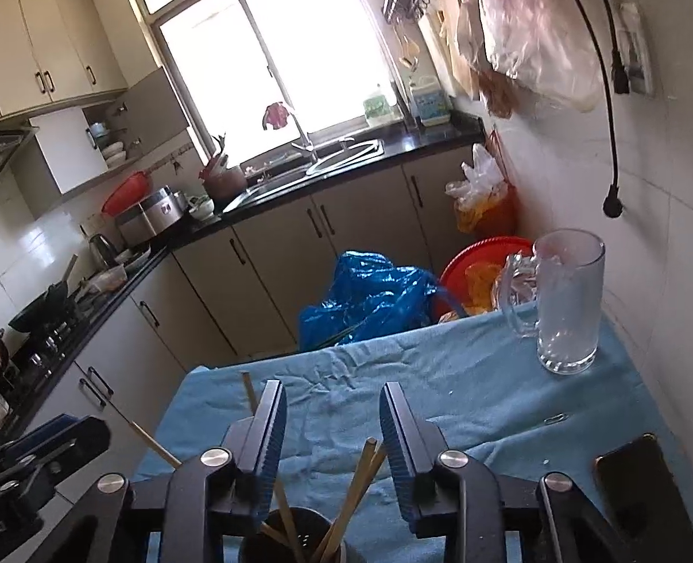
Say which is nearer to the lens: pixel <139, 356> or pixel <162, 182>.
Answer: Pixel <139, 356>.
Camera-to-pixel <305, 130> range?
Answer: 1.76 metres.
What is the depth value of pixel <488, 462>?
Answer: 0.30 metres.
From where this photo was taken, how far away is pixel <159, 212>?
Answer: 1.45 metres.
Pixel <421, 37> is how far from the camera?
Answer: 1.32 metres.
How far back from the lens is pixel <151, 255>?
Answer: 1.41 metres.
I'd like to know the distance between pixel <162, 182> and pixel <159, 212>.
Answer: 0.56 metres.
